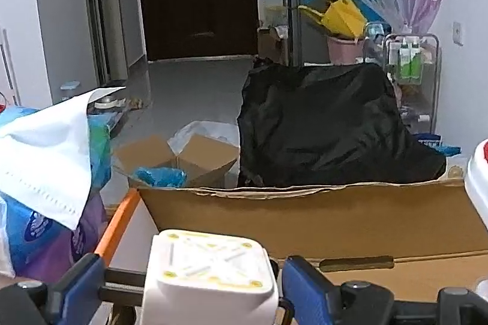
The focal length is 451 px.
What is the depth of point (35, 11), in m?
2.37
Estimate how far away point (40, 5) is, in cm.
240.0
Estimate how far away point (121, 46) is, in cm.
378.6
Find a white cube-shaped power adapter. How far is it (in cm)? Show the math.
Position in the image: (207, 296)
Endpoints: (144, 292), (278, 308)
Size in pixels = sqrt((278 - 144)**2 + (308 - 292)**2) = 135 px
True size ~ 4.0 cm
Depth = focal length * true size / size in pixels = 451 * 4.0 / 135 = 13.4 cm
